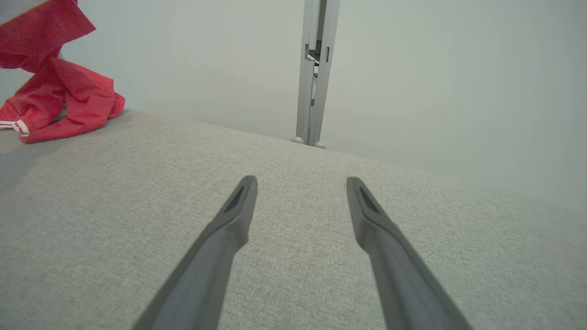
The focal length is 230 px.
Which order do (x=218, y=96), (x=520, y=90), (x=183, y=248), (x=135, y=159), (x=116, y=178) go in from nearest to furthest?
(x=183, y=248), (x=116, y=178), (x=135, y=159), (x=520, y=90), (x=218, y=96)

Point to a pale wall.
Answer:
(458, 92)

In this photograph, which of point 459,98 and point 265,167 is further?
point 459,98

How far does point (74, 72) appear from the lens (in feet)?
1.32

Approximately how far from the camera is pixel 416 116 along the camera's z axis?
57.8 centimetres

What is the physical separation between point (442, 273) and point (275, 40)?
0.61 meters

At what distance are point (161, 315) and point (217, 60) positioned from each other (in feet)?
2.39

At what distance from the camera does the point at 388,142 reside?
63.3cm

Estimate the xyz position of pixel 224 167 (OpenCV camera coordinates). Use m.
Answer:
(-0.092, 0.003, 0.301)

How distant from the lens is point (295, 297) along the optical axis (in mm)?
167

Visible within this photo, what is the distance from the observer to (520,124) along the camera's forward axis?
514 millimetres

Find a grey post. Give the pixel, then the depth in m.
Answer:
(317, 69), 0.604 m

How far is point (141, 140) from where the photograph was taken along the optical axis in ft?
1.16

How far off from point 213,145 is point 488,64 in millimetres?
600

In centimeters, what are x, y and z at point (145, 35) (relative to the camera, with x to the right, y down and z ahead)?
(-46.7, -40.7, 69.4)

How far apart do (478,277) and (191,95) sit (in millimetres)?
825

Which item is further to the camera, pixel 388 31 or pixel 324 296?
pixel 388 31

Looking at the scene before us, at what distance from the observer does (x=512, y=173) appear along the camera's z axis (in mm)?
569

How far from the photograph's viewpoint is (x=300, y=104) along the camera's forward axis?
2.168 ft
